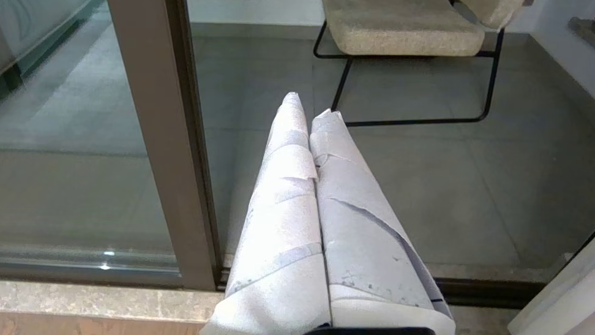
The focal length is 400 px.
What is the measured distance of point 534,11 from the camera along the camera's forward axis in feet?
6.78

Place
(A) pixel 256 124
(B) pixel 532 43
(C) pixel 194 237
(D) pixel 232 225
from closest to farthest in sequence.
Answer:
(C) pixel 194 237 < (D) pixel 232 225 < (A) pixel 256 124 < (B) pixel 532 43

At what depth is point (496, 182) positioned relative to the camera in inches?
56.47

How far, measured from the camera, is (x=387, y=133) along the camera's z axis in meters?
1.59

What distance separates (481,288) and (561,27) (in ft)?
4.86

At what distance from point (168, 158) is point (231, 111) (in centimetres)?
94.2

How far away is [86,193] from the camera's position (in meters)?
1.03

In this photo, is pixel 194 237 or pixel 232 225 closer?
pixel 194 237

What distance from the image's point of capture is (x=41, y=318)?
0.96m

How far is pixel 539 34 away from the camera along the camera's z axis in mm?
2065

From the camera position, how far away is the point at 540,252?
124.6 cm

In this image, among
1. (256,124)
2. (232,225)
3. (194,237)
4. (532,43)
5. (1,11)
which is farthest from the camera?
(532,43)

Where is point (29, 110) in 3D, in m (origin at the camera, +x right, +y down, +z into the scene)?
(-0.485, -0.103, 0.687)

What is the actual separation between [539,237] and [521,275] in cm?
17.8

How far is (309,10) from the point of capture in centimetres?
212.4

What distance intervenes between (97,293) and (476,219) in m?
1.15

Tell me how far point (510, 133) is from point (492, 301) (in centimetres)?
78.9

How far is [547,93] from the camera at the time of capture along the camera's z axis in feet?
5.96

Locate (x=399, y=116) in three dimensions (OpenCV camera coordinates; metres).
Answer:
(0.424, -0.213, 1.681)

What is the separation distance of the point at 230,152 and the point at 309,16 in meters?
1.05

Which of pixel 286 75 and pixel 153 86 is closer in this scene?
pixel 153 86

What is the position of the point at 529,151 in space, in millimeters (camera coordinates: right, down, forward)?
(880, -61, 1551)

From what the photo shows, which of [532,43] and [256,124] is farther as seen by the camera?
[532,43]
